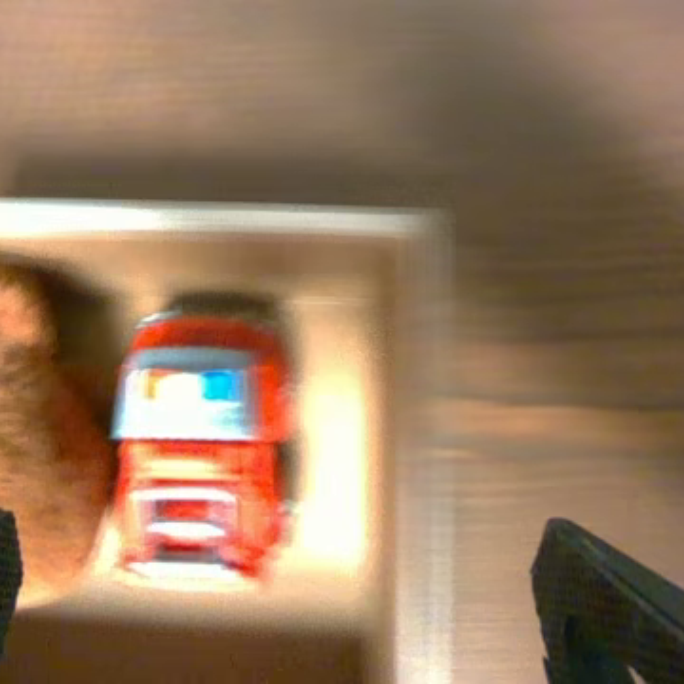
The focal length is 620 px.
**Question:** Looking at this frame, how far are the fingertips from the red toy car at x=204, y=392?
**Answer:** 90 mm

